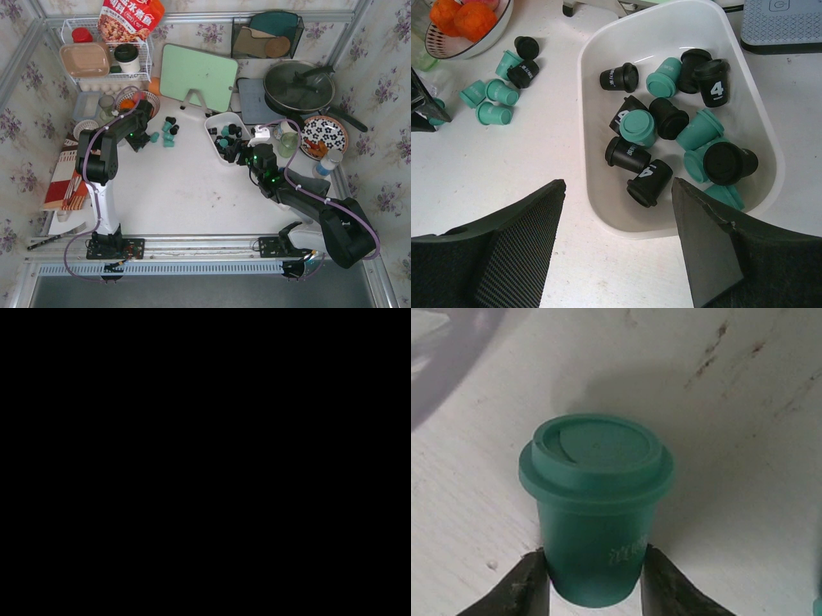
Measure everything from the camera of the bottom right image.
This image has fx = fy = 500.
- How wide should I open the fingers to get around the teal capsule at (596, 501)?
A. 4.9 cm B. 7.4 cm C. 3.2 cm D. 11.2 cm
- C
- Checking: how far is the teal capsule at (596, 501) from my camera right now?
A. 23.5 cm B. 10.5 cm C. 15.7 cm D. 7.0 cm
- B
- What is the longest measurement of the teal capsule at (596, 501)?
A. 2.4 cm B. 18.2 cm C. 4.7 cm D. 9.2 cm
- C
